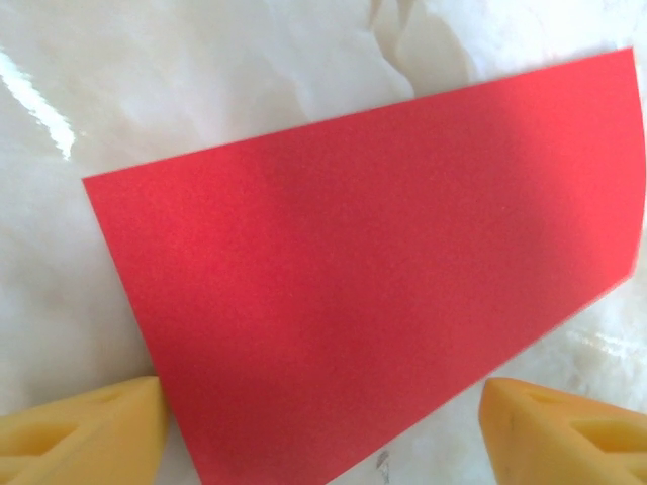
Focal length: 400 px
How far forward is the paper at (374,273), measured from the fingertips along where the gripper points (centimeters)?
~3.2 centimetres
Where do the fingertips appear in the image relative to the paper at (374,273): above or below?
below
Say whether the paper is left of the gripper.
no
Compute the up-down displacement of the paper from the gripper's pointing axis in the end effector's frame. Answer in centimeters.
1.5 centimetres up
